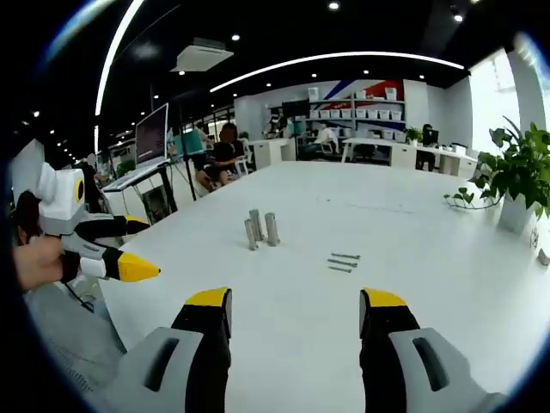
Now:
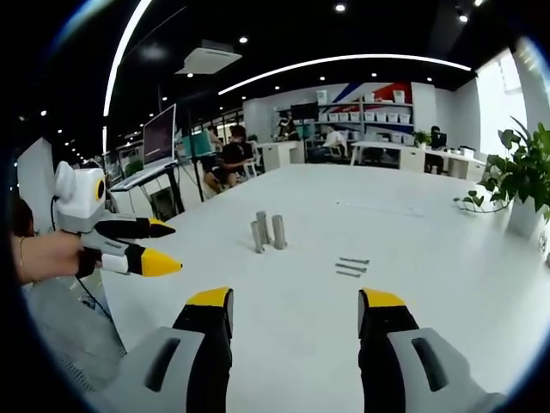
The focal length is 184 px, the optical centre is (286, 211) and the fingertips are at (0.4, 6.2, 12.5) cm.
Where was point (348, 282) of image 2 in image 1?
[340, 277]
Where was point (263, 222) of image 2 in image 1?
[256, 220]
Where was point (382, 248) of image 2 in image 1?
[373, 244]
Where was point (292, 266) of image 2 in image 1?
[286, 263]
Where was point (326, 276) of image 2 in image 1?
[319, 273]
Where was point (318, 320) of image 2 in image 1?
[313, 315]
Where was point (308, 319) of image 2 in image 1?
[303, 314]
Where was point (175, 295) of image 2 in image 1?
[170, 296]
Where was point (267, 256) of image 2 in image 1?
[261, 254]
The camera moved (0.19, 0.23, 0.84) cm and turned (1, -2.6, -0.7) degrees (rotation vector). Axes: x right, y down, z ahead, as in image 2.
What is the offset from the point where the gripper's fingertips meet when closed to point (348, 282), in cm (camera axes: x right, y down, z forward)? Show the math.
In image 1: (340, 277)
Lens distortion: small
Without the rotation = (340, 277) rotated by (-1, 2.6, 0.7) degrees = (349, 282)
Disparity in x = 349 - 348 = 1 px, too small to triangulate
Estimated depth ≈ 25.0 cm
Right of the camera ≈ 9.3 cm
Down from the camera ≈ 10.6 cm
Offset = (right, down, depth) - fingertips = (9.3, 10.6, 25.0) - (0.4, 6.2, 12.5) = (8.9, 4.4, 12.5) cm
Between the fingers? no
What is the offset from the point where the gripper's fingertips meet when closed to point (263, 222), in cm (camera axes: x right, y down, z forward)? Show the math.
In image 1: (256, 220)
Lens distortion: small
Without the rotation = (256, 220) rotated by (-1, 2.6, 0.7) degrees = (264, 223)
Disparity in x = 264 - 263 = 1 px, too small to triangulate
Estimated depth ≈ 35.6 cm
Right of the camera = (x - centre x) · depth / focal length = (263 - 286) · 35.6 / 184 = -4.5 cm
Down from the camera = (y - centre y) · depth / focal length = (222 - 211) · 35.6 / 184 = 2.1 cm
Offset = (right, down, depth) - fingertips = (-4.5, 2.1, 35.6) - (0.4, 6.2, 12.5) = (-4.9, -4.1, 23.1) cm
Between the fingers? no
